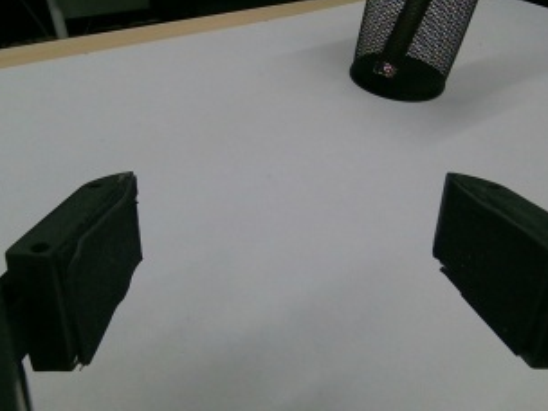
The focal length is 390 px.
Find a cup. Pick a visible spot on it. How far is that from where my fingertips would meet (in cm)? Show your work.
Where the fingertips would meet: at (297, 201), depth ≈ 11.2 cm
Cup: at (417, 35), depth ≈ 28.8 cm
Ahead = object depth - fingertip depth = 28.8 - 11.2 = 17.6 cm
Right of the fingertips ≈ 10.4 cm
Down from the fingertips ≈ -12.0 cm
Total distance = √(ahead² + right² + down²) = √(17.6² + 10.4² + (-12.0)²) = 23.7 cm
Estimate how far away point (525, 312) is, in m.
0.076
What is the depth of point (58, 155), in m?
0.243
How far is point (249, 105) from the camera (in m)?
0.303
